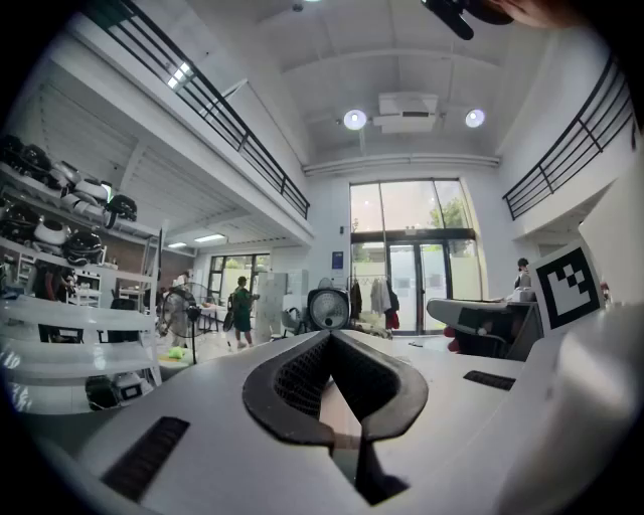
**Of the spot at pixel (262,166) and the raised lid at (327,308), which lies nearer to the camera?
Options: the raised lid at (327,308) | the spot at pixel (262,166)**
the raised lid at (327,308)

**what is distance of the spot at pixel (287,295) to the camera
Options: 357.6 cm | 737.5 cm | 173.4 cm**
357.6 cm

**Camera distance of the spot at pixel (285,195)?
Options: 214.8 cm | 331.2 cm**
331.2 cm

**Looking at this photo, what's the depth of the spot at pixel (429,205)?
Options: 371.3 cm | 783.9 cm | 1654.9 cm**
371.3 cm

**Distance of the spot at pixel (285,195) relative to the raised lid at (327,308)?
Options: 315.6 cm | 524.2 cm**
315.6 cm

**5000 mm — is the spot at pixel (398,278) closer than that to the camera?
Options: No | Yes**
Yes

